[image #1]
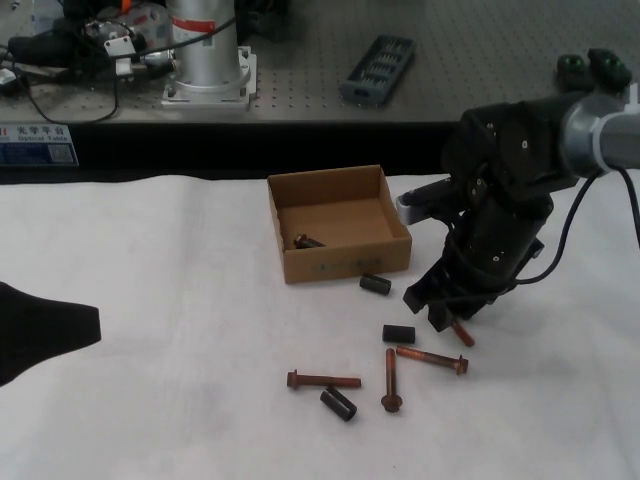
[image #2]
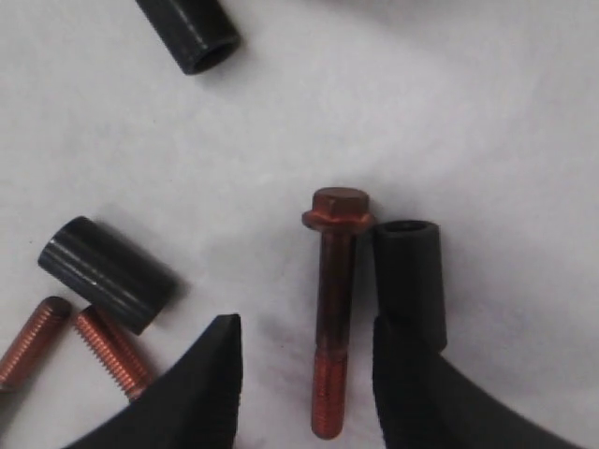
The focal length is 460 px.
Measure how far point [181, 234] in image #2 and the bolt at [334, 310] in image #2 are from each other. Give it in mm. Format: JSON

{"answer_mm": 50}

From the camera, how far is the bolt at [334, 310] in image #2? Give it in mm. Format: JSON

{"answer_mm": 126}

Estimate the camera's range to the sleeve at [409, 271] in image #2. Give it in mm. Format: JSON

{"answer_mm": 121}

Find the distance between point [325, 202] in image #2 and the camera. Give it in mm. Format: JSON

{"answer_mm": 121}

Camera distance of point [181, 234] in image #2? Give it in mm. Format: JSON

{"answer_mm": 137}

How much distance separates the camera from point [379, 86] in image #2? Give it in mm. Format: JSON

{"answer_mm": 127}

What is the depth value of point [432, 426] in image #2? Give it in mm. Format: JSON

{"answer_mm": 76}

